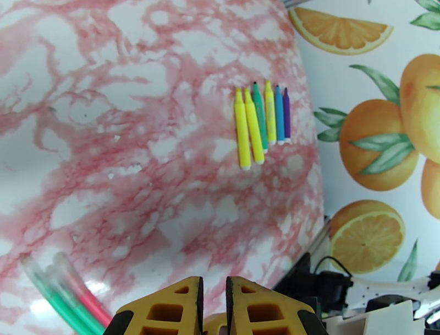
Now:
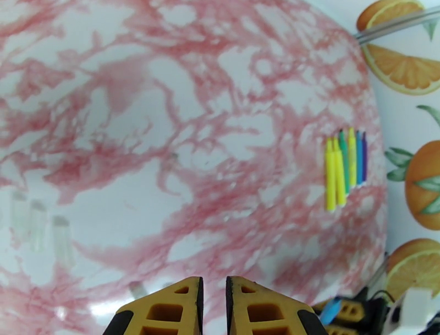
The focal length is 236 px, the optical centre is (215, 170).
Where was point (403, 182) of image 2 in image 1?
[337, 142]
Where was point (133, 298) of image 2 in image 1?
[26, 272]
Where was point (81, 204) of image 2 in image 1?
out of view
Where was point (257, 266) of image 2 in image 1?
[157, 231]
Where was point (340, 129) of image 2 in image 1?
[254, 82]
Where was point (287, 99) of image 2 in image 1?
[185, 48]
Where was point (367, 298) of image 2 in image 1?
[311, 265]
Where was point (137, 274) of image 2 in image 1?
[24, 245]
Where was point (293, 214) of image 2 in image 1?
[196, 171]
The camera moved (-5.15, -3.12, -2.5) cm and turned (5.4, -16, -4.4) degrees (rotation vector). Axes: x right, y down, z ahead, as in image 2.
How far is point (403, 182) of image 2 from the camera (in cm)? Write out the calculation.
Match in image 1: (337, 142)
Lens distortion: too large to triangulate
Depth by eye ≈ 52.9 cm
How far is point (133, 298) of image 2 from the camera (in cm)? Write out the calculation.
Match in image 1: (26, 272)
Lens distortion: too large to triangulate
Depth by eye ≈ 19.2 cm
